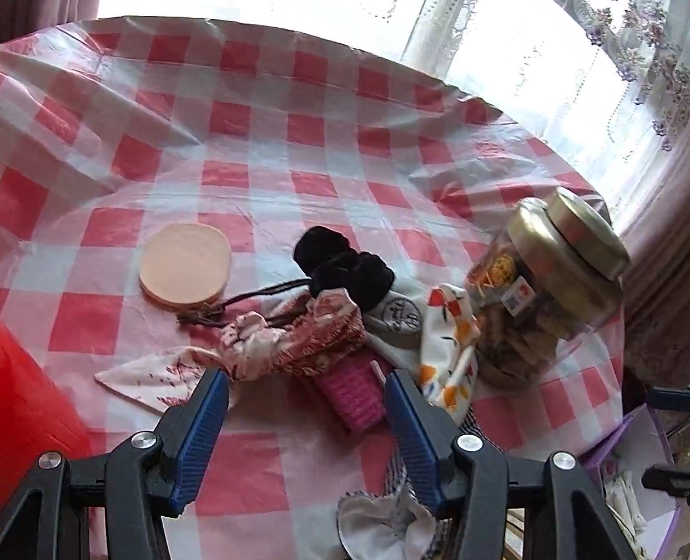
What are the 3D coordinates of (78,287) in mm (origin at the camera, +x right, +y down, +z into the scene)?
(-216, 6, 217)

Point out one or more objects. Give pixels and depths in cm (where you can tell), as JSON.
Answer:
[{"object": "red-patterned cloth", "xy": [295, 340], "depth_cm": 19.9}, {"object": "fruit-print cloth", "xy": [450, 345], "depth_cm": 24.2}, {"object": "checked tablecloth", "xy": [256, 135], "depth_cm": 44.2}, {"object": "purple box", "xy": [655, 447]}]

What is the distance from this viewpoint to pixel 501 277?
0.27m

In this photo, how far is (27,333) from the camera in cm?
17.1

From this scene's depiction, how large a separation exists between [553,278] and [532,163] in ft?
1.30

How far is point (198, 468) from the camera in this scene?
77mm

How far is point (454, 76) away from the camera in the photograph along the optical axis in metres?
0.64

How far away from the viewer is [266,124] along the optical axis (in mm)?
451

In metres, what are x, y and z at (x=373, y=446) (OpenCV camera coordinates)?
(0.023, 0.119, 0.224)

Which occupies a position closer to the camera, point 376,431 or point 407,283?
point 376,431

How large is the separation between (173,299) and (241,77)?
372 millimetres

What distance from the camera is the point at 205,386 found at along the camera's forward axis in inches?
3.99

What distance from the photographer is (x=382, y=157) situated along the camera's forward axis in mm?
521

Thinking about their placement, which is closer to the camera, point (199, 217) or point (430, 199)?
point (199, 217)

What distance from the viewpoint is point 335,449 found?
0.21m

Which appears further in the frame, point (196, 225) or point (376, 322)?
point (196, 225)

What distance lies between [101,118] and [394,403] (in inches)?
16.14

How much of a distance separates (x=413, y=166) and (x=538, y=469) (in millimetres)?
526
